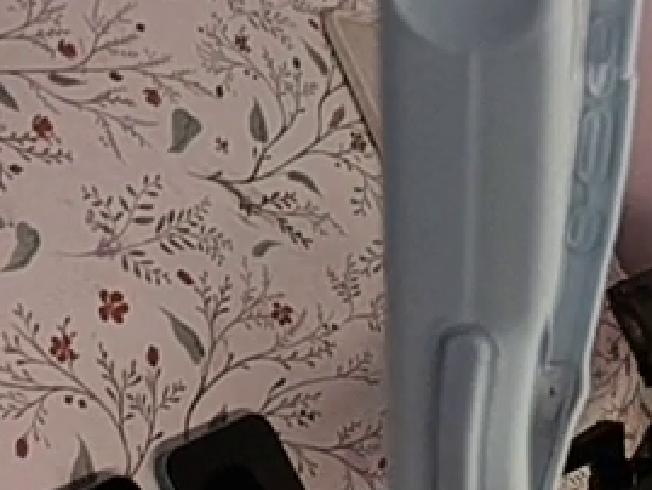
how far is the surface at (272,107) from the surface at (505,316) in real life 0.475 m
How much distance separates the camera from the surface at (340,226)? 0.516 m
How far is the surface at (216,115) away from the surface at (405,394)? 0.435 m
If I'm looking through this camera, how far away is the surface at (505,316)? 0.052 m
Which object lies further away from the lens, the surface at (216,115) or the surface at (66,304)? the surface at (216,115)
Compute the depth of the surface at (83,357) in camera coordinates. 0.356 m
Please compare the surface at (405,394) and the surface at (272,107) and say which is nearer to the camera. the surface at (405,394)
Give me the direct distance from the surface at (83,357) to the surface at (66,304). 0.025 m
